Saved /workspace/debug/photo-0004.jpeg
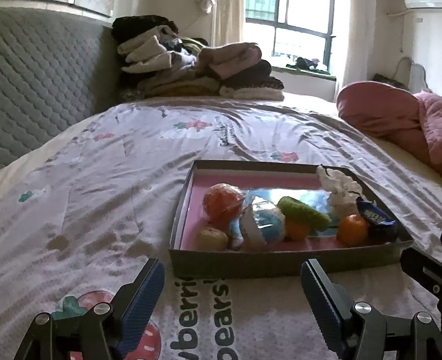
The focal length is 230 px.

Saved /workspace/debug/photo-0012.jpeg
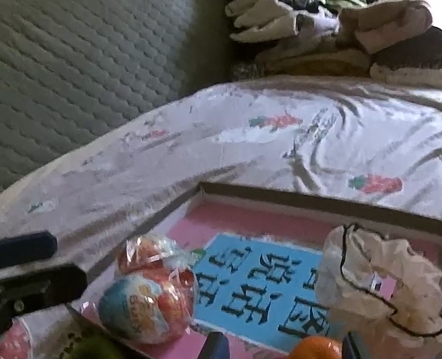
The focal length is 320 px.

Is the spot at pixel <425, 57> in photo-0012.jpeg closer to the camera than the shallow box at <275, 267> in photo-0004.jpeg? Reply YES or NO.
NO
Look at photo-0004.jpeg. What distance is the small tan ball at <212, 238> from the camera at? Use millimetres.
~227 mm
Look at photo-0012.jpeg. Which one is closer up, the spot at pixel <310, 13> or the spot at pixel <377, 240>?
the spot at pixel <377, 240>
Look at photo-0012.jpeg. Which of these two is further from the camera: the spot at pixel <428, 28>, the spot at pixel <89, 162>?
the spot at pixel <428, 28>
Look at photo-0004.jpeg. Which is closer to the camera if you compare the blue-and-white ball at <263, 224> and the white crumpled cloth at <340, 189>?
the blue-and-white ball
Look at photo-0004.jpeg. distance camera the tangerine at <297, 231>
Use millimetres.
~249 mm
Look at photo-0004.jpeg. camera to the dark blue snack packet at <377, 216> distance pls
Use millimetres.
~230 mm
